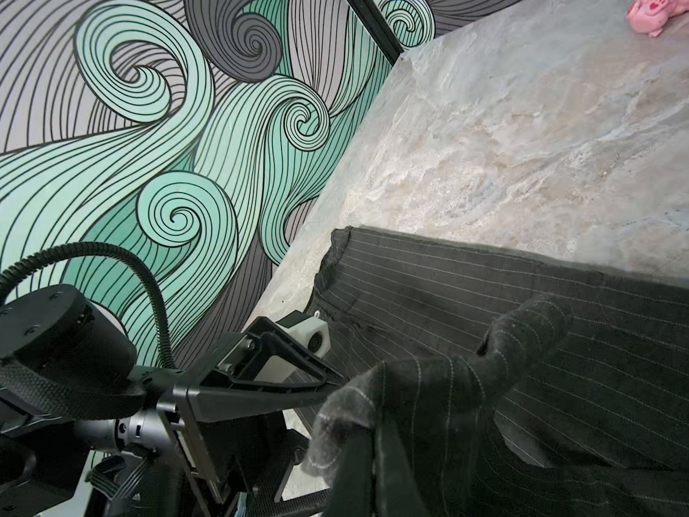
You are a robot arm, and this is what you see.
I want to know how far the spot at pixel (199, 369) is from the camera. In m, please. Round it.
About 0.18 m.

Estimate the camera's range to the spot at pixel (606, 382). In m, please. Round it.
About 0.16 m.

What depth would a depth sensor at the camera report for the spot at pixel (403, 79)? In m, please. Round it.
About 0.58 m.

Camera distance of the spot at pixel (544, 411)? In m, please. Round it.
About 0.19 m.

What's the camera depth reading for the spot at pixel (269, 81)? In m, please. Round it.
About 0.58 m.

What's the range from the camera to the spot at pixel (373, 98)? In m, please. Round it.
About 0.70 m.

What depth does the camera see the spot at pixel (35, 221) at? In m, please. Round it.
About 0.48 m.

